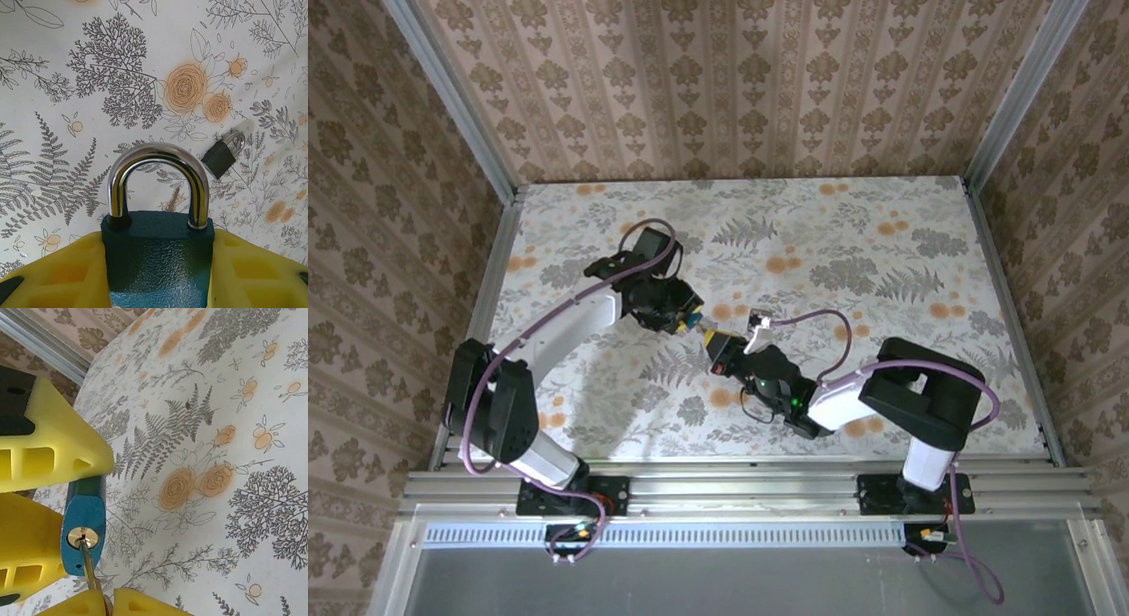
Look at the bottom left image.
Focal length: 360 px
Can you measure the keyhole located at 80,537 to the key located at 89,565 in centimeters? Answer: about 1.2 centimetres
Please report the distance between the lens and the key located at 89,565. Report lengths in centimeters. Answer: about 10.8 centimetres
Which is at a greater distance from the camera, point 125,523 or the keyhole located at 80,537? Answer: point 125,523
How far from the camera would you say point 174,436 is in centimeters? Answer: about 34.2 centimetres
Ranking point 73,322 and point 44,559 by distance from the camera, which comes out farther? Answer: point 73,322
